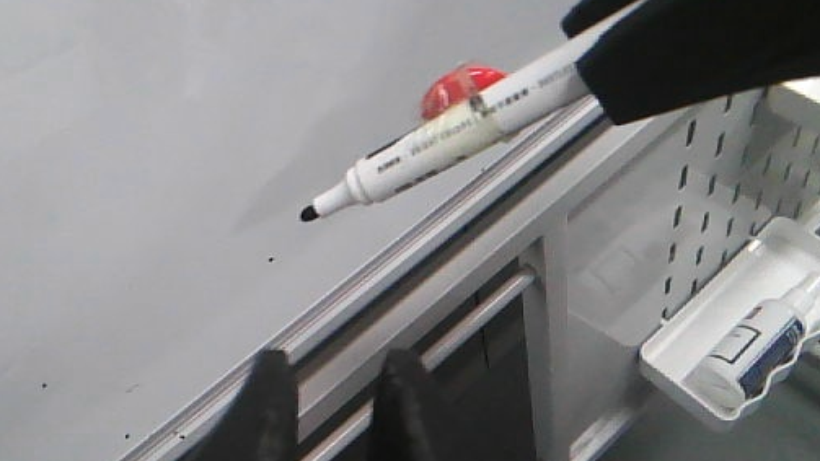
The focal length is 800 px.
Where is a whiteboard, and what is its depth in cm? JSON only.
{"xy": [108, 44], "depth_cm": 21.7}
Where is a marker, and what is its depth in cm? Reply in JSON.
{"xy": [499, 109], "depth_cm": 21.3}
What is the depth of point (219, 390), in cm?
32.3
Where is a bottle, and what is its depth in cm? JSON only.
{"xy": [731, 375], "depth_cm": 61.9}
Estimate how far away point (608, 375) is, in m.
0.65
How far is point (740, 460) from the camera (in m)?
1.05
